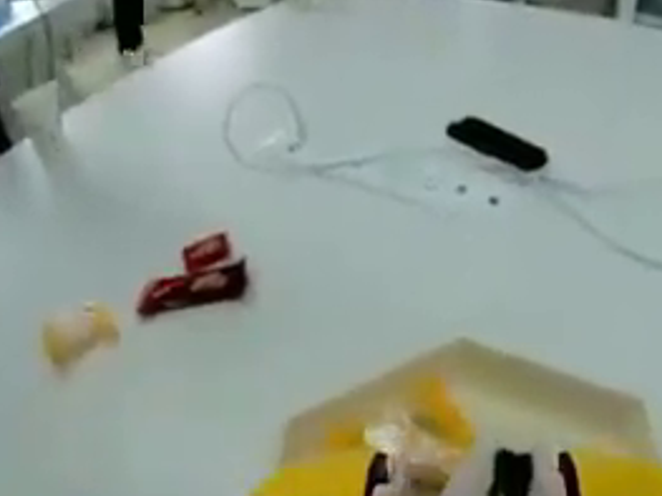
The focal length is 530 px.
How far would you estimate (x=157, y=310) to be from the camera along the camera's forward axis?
414mm

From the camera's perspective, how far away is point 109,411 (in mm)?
347

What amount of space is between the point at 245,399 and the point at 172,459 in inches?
2.54

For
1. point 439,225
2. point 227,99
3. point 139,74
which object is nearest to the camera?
point 439,225

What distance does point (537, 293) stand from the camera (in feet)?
1.18

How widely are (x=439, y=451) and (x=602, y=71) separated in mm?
577

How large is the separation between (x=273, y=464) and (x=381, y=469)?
0.736ft

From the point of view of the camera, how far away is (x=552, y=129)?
20.54 inches

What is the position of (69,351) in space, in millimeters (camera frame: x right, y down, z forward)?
(-212, 82, 384)

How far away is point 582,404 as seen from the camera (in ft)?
0.85

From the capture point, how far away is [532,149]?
0.47m

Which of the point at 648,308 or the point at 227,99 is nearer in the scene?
the point at 648,308

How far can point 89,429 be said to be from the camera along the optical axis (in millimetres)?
338

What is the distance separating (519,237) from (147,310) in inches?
11.97

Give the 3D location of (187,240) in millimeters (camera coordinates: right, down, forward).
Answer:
(-133, -5, 479)

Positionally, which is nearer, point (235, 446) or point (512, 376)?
point (512, 376)

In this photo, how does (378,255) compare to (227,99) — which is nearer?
(378,255)

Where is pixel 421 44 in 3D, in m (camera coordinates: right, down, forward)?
(0.129, -0.310, 0.763)

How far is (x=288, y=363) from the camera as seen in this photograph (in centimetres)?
35.5

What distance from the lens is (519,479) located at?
0.803 feet

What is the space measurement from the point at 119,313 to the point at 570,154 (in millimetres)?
440

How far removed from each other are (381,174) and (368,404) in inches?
10.47

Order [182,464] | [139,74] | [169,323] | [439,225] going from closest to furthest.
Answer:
[182,464]
[169,323]
[439,225]
[139,74]
